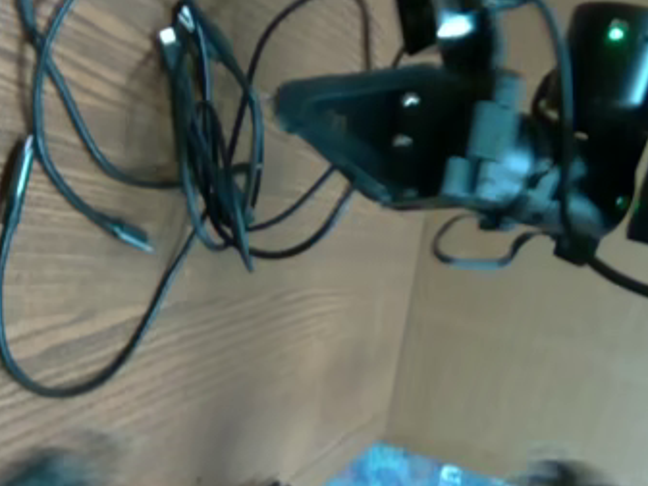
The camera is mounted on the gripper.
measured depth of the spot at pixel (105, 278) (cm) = 35.8
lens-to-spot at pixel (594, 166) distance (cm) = 34.0
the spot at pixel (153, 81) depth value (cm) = 36.6
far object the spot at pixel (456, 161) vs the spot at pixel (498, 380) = spot at pixel (498, 380)
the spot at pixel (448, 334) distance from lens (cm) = 98.5
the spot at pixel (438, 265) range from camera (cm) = 99.1
